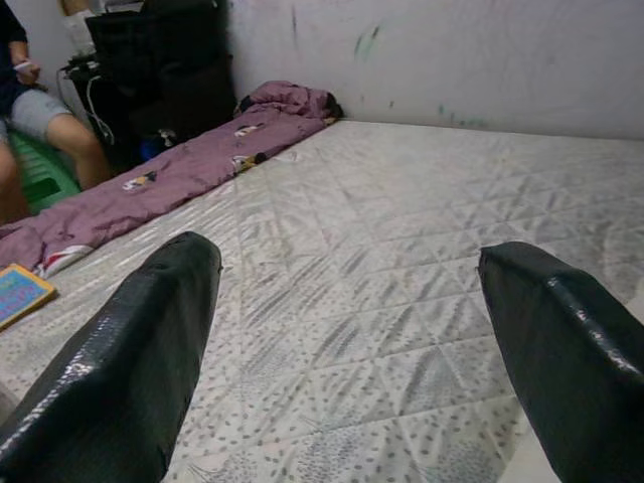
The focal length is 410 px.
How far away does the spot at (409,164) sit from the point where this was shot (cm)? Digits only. 116.2
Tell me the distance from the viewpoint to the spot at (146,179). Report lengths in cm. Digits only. 128.6
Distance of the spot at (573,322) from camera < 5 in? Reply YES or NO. YES
